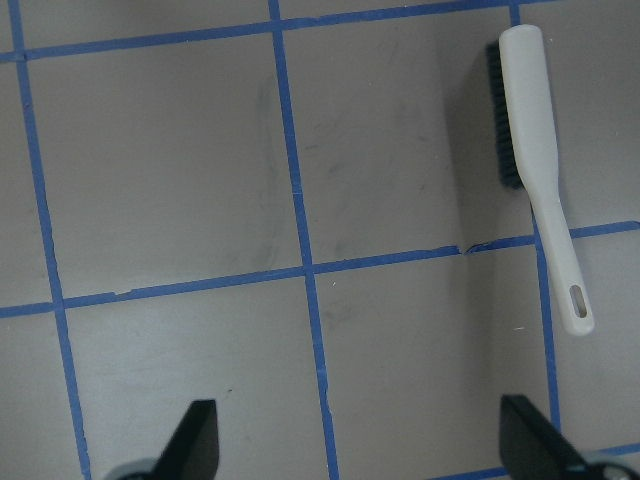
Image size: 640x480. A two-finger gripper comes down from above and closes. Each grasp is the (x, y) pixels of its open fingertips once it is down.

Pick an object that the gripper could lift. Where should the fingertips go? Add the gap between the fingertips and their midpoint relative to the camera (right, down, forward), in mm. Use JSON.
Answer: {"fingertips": [[493, 186], [561, 145]], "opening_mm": 79, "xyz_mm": [196, -69, 449]}

